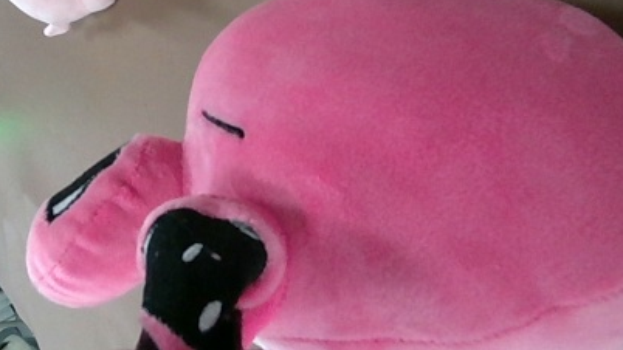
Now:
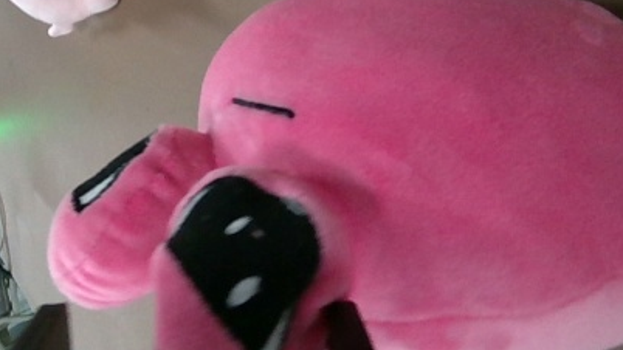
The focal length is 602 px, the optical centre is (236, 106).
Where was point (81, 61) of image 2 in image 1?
[75, 60]
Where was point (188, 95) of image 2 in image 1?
[188, 89]
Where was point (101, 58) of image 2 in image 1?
[96, 56]
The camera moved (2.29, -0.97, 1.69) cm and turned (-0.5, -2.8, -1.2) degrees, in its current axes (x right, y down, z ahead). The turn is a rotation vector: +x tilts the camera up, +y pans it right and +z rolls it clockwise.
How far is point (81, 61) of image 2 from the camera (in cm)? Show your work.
Same point in image 1: (75, 60)
Lens distortion: small
Without the rotation = (75, 60) rotated by (0.5, 2.8, 1.2) degrees = (107, 52)
Disparity in x = 107 - 81 = 26 px
Pixels from centre = 107 - 236 = -129 px
Depth = (focal length · move right - pixels from centre · move ahead) / disparity = (602 · 2.29 - (-129) · 1.69) / 26 = (1378.58 - (-218.01)) / 26 = 1596.59 / 26 = 61.4 cm
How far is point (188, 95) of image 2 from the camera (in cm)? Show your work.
Same point in image 1: (188, 89)
Lens distortion: small
Without the rotation = (188, 89) rotated by (0.5, 2.8, 1.2) degrees = (218, 83)
Disparity in x = 218 - 188 = 30 px
Pixels from centre = 218 - 236 = -18 px
Depth = (focal length · move right - pixels from centre · move ahead) / disparity = (602 · 2.29 - (-18) · 1.69) / 30 = (1378.58 - (-30.42)) / 30 = 1409 / 30 = 47.0 cm
